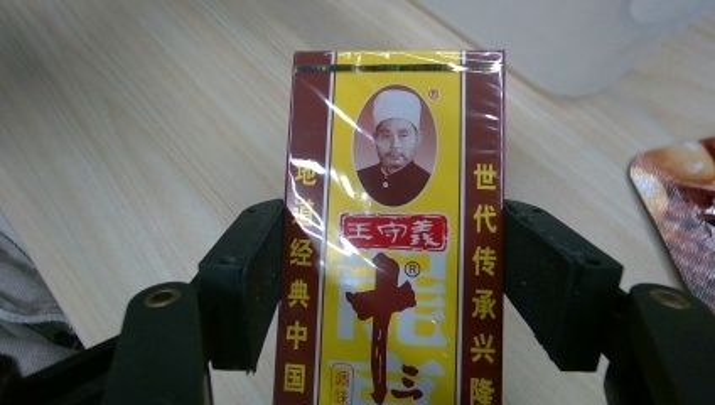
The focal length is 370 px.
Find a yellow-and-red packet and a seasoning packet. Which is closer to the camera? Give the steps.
Yellow-and-red packet: pixel (390, 316), depth ≈ 8.2 cm
Seasoning packet: pixel (673, 169), depth ≈ 14.5 cm
Comparison: 8.2 < 14.5
Answer: yellow-and-red packet
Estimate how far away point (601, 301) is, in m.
0.064
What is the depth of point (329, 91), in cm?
8.9
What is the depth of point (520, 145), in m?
0.158
